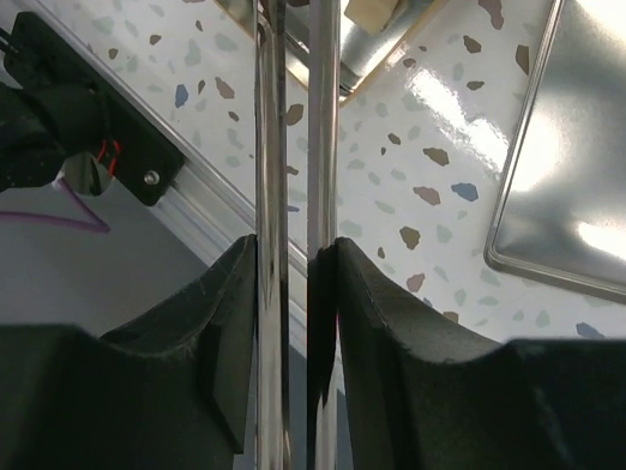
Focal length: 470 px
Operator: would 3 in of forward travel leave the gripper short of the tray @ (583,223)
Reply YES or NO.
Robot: YES.
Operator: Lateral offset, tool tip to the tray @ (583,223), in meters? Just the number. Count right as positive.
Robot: 0.185
